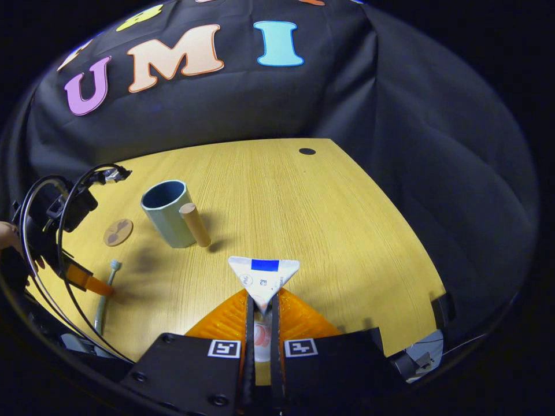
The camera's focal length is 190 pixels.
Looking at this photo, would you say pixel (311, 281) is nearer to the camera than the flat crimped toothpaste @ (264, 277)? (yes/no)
no
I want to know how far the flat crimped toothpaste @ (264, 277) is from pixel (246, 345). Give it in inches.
approximately 2.5in
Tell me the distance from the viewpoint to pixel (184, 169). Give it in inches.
approximately 19.0in
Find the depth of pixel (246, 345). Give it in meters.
approximately 0.068m
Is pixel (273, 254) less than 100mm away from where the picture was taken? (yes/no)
no
